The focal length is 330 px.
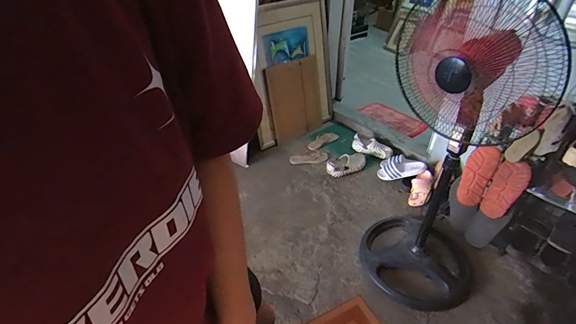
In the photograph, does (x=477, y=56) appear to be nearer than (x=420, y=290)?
Yes

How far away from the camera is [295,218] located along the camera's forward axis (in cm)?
172.9

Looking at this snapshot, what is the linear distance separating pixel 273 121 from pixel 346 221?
0.849m

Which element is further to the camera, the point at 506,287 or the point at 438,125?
the point at 506,287

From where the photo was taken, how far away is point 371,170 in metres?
2.000

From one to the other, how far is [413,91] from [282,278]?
92.4 centimetres

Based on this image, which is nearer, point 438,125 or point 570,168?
point 438,125

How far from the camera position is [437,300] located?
1.345 metres

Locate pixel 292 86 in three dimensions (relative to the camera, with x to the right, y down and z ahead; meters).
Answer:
(0.026, -0.487, 2.160)

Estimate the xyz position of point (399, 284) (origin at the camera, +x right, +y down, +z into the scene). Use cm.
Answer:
(46.7, 51.3, 138.8)

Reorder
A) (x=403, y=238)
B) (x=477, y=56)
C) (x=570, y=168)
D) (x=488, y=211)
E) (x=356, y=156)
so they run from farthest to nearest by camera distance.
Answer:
(x=356, y=156) > (x=403, y=238) > (x=488, y=211) > (x=570, y=168) > (x=477, y=56)

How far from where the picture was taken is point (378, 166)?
79.89 inches

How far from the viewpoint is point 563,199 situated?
124.8 cm

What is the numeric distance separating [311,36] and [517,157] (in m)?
1.363

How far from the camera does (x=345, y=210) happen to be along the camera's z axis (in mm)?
1755

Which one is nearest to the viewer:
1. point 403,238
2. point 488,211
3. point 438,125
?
point 438,125

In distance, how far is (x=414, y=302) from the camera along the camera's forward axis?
1337 mm

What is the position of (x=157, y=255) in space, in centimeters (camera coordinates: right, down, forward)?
(-10.0, 7.2, 25.6)

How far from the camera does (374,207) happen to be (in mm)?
1755

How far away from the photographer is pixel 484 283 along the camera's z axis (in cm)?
143.0

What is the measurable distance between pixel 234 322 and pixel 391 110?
2.479 m

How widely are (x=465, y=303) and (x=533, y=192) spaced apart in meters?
0.519

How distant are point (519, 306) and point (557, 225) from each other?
14.09 inches
